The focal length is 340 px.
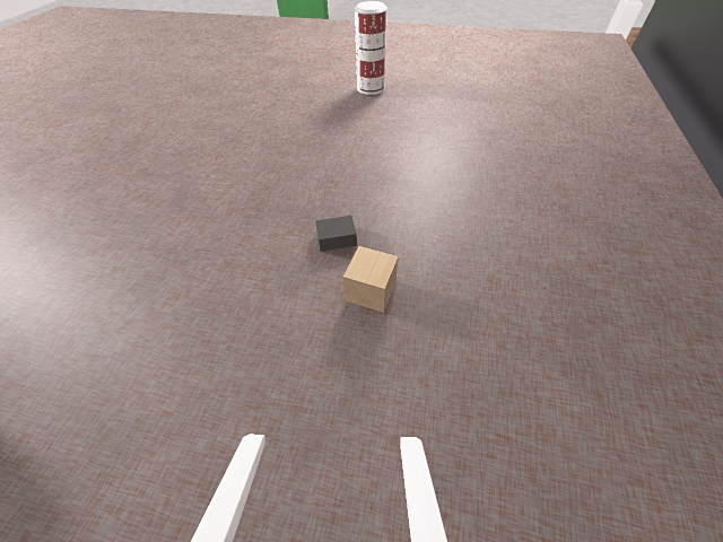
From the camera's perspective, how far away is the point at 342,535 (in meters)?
0.24

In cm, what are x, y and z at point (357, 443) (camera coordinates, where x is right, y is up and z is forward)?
(-0.3, -13.9, 27.8)

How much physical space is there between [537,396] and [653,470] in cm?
8.9

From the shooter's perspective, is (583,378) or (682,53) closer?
(583,378)

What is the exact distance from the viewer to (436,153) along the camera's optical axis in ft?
1.73

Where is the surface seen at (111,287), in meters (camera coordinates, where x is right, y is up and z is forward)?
(-0.278, -0.018, 0.383)

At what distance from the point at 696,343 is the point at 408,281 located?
27.5 centimetres

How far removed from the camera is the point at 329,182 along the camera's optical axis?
489 mm

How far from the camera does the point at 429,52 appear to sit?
0.77 m

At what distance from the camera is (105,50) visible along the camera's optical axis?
0.83 m

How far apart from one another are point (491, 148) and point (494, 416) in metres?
0.41

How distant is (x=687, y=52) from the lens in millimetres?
626

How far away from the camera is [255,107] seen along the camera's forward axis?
0.63 m

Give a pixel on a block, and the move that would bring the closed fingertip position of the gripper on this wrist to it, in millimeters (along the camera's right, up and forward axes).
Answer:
(336, 233), offset (-19, 103, 277)

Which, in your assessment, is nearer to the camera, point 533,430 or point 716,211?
point 533,430

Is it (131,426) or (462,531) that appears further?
(131,426)

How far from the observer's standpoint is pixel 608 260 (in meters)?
0.39

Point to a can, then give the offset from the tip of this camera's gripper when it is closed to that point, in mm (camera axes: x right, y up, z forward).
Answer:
[371, 46], offset (26, 437, 460)

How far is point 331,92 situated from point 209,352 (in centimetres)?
54.6
